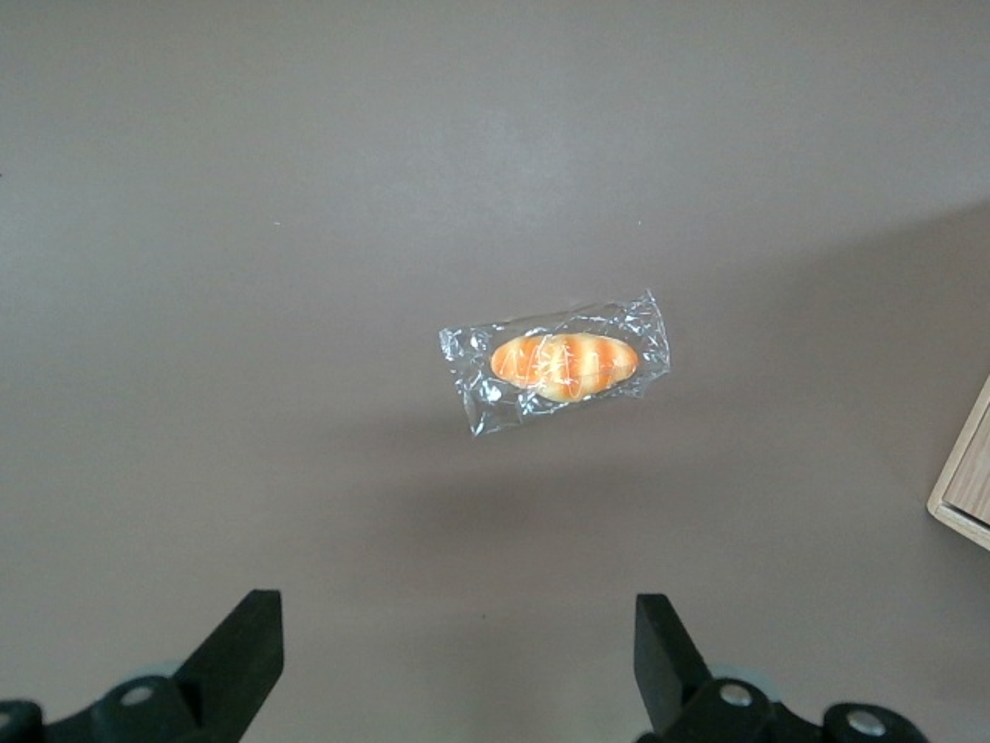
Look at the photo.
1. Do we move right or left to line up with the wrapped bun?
right
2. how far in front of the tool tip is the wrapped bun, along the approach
37 centimeters
